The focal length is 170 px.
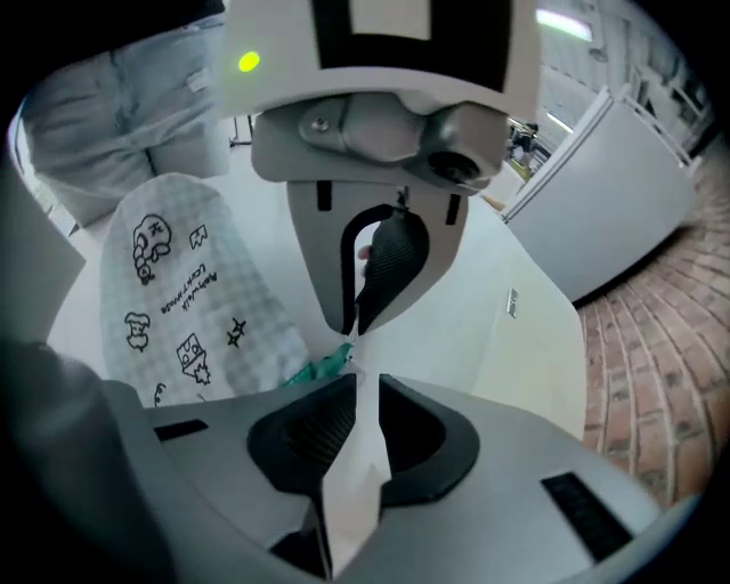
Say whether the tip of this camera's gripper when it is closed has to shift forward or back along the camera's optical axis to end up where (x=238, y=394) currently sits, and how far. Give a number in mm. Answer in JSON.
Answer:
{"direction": "back", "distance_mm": 34}

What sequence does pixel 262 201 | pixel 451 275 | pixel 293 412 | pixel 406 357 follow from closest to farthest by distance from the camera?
pixel 293 412
pixel 406 357
pixel 262 201
pixel 451 275

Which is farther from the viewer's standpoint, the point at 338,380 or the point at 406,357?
the point at 406,357

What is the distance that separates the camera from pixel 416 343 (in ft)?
0.49

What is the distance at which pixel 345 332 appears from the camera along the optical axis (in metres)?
0.13

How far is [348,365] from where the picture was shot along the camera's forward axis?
121 mm

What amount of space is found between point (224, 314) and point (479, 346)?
230mm

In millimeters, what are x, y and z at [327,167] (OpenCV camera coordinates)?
(-19, -56, 67)

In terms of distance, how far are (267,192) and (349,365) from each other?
224 mm

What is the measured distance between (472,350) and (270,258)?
0.727 ft

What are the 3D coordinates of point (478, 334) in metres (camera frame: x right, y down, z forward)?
(0.125, 0.051, 0.176)

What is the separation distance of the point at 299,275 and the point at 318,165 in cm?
9.7

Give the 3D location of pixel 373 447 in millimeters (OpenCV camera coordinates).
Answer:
(3, 113, 97)

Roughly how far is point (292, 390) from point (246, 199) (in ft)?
0.72

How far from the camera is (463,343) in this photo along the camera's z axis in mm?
164

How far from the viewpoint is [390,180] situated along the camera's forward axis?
0.08 m

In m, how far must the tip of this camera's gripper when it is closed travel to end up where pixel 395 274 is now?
0.07

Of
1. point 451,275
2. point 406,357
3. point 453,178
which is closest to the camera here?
point 453,178

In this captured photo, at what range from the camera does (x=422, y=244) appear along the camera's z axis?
0.342 ft

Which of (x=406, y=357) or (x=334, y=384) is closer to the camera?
(x=334, y=384)

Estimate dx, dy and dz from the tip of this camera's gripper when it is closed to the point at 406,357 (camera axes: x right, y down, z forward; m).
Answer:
(0.039, 0.005, 0.033)

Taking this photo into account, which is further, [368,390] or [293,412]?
[368,390]

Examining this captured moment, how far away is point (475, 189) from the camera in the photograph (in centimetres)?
7.9

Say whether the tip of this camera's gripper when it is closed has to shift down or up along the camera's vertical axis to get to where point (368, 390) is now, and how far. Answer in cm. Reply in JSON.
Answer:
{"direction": "down", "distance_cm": 2.2}

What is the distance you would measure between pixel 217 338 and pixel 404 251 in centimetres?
12.9

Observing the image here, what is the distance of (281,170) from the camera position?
6.3cm

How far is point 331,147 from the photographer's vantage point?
5.9cm
